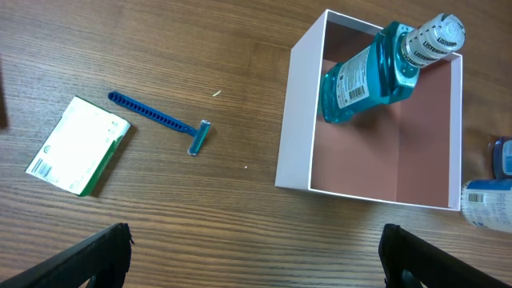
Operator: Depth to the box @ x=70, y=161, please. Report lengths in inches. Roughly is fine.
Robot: 10
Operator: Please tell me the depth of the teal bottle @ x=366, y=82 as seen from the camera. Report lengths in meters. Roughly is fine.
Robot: 0.26
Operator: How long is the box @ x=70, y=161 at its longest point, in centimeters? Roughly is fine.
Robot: 9
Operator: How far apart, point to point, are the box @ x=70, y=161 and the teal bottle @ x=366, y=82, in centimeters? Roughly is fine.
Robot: 31
